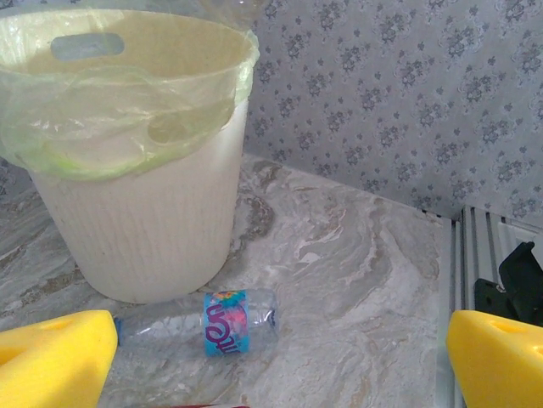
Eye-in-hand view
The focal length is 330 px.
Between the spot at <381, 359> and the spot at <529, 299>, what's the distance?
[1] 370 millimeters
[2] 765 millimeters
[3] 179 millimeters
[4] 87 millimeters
3
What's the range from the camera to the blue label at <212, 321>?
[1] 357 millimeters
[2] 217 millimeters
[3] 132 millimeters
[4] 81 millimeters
1
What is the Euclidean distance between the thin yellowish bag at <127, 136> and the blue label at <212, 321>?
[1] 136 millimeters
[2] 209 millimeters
2
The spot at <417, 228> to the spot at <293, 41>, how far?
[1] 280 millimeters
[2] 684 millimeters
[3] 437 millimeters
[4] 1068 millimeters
3
